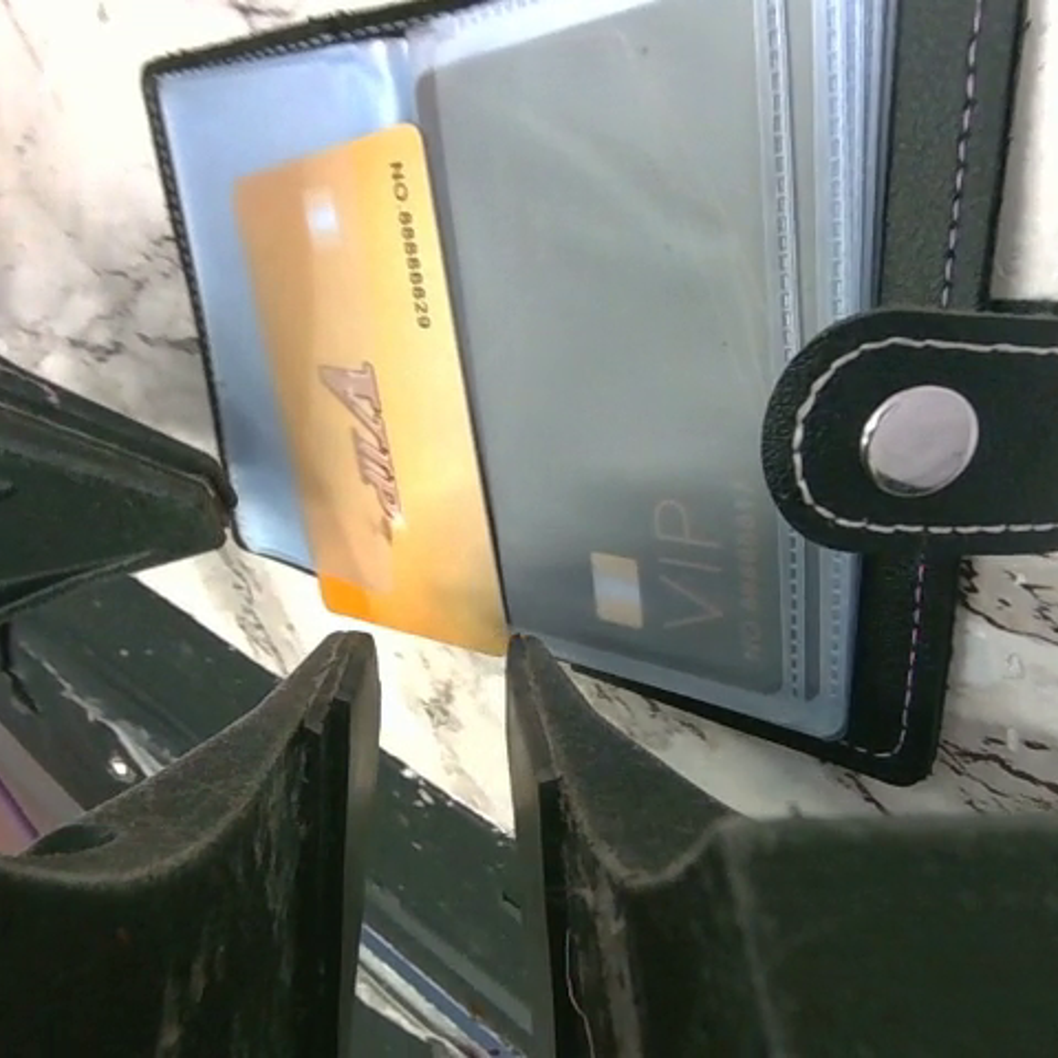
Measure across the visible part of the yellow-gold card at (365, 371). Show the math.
Actual size ≈ 8.5 cm
Opposite edges: (324, 152), (414, 633)
Apparent size = √((414 - 324)² + (633 - 152)²) = 489 px
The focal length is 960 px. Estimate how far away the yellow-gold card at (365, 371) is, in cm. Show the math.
Depth = focal length × actual size / apparent size = 960 × 8.5 / 489 = 16.7 cm
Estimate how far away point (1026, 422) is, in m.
0.084
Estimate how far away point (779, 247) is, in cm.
10.8
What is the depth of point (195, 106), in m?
0.175
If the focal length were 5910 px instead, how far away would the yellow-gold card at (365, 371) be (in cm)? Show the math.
Depth = focal length × actual size / apparent size = 5910 × 8.5 / 489 = 102.7 cm
